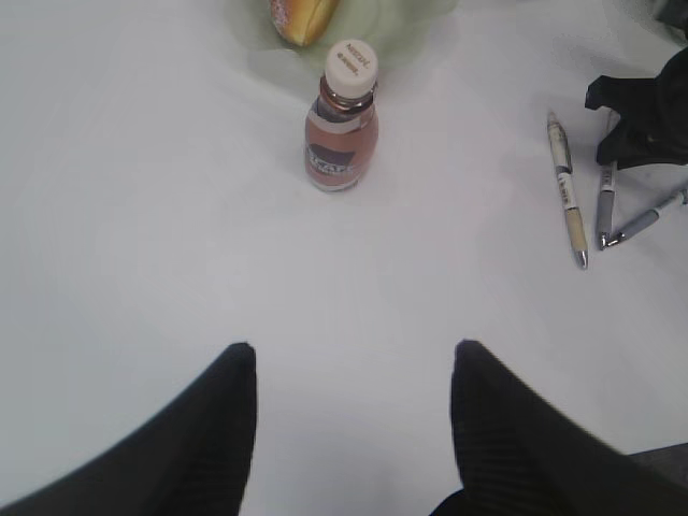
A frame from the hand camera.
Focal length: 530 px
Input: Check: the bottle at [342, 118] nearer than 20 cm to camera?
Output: no
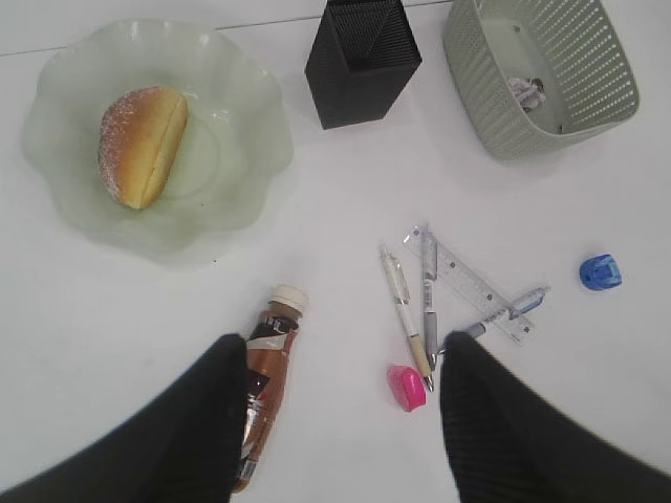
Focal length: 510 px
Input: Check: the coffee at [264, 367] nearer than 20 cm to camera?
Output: no
